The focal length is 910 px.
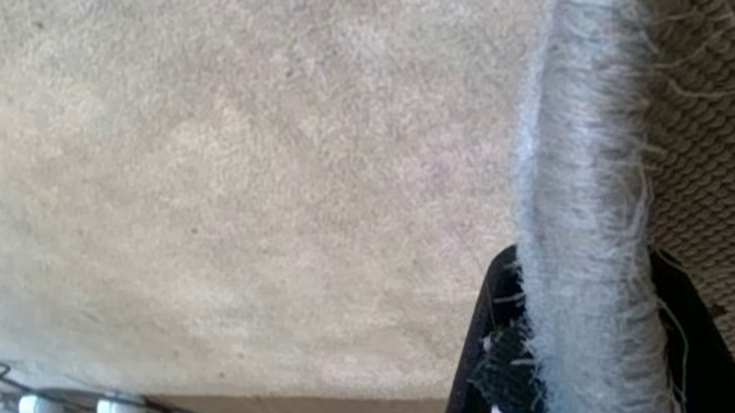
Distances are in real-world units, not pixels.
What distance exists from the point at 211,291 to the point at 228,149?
0.212m

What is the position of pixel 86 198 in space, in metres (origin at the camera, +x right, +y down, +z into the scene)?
(-0.189, -0.003, 0.659)

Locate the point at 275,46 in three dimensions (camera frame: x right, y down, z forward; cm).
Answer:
(-3.9, -7.0, 42.6)

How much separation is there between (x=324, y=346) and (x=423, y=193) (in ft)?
0.863

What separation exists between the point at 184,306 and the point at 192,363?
0.134m

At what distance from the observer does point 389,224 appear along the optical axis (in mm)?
508

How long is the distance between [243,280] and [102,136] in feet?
0.470

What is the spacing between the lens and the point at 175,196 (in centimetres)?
59.8

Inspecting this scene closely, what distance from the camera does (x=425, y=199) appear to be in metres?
0.474

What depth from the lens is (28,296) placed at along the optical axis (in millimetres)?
921

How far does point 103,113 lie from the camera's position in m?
0.550

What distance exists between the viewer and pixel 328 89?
0.434 meters

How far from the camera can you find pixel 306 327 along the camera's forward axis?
2.243 ft

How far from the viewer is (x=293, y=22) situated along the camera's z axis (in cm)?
40.8

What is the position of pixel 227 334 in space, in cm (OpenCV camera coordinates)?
(-11.4, 10.7, 76.8)

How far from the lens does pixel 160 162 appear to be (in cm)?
56.8
